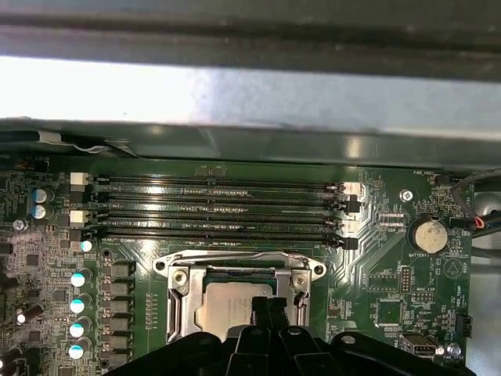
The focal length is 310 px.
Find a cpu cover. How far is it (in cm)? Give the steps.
Pixel: (235, 264)
Endpoints: (167, 296), (311, 288)
Apparent span = √((311 - 167)² + (296 - 288)²) = 144 px
Real span ≈ 8.4 cm
Distance from the camera = focal length × real span / apparent span = 310 × 8.4 / 144 = 18.1 cm
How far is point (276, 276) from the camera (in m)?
0.18
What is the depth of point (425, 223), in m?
0.18
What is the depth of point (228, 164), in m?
0.18
